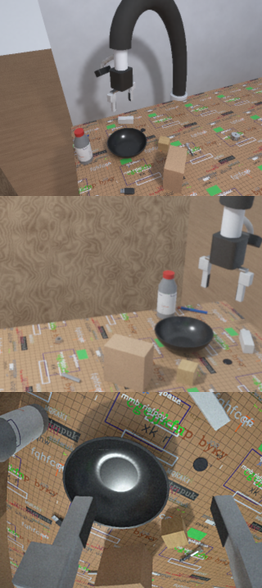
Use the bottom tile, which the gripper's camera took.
How far from the camera would you say the block @ [206, 401] is?
Around 0.183 meters.
If I drew a straight line from the block @ [206, 401] to the bowl @ [118, 481], how long would it be?
Around 0.165 meters.
Is the spot at [160, 465] further away from the camera than the box @ [125, 572]?
Nope.
dist the plug @ [57, 519] to the bottle @ [5, 436]?
Around 0.212 meters.
Of the bowl @ [118, 481] and the plug @ [57, 519], which lies nearer to the camera?
The bowl.
